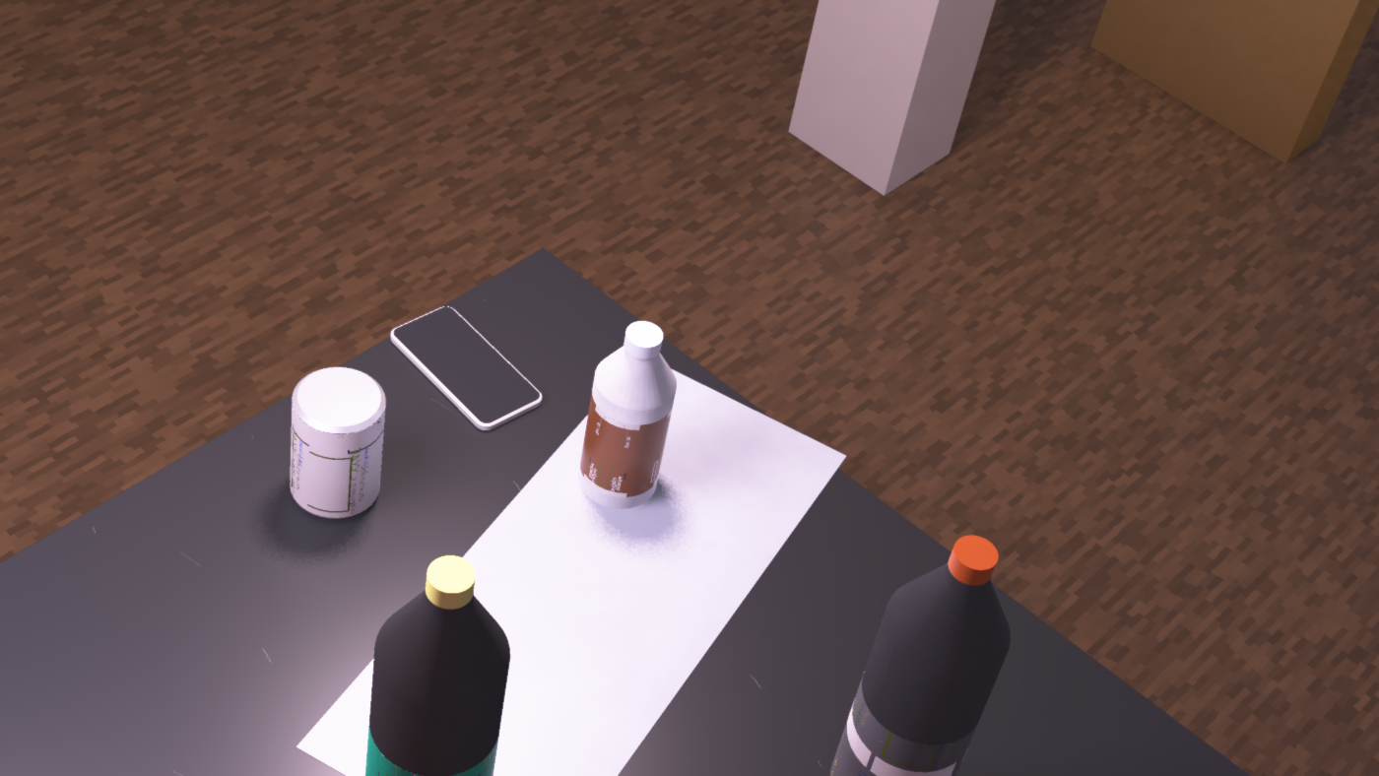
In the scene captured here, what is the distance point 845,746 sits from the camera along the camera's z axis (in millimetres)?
1520

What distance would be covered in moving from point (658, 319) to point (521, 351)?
97.6cm

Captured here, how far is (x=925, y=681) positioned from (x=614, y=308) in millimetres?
649

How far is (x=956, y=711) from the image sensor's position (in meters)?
1.431

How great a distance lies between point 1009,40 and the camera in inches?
136.72

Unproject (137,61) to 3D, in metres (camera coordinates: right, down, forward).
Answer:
(-0.817, -0.483, 3.087)

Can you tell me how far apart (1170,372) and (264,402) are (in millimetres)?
1255

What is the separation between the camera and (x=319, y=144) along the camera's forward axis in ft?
9.896

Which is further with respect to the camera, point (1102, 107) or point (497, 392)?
point (1102, 107)

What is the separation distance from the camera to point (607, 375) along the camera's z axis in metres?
1.698

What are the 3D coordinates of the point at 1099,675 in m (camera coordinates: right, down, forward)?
(0.340, 0.238, 1.727)

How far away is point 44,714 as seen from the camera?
1547mm

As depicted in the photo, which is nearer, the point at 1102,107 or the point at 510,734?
the point at 510,734

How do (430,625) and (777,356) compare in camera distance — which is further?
(777,356)

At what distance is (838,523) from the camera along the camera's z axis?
180.3cm

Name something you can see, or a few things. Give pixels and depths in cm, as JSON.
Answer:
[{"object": "can", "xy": [337, 442], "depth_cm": 165.3}]

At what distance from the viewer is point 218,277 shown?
279.0 cm

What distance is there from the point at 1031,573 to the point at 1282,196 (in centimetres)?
97.8
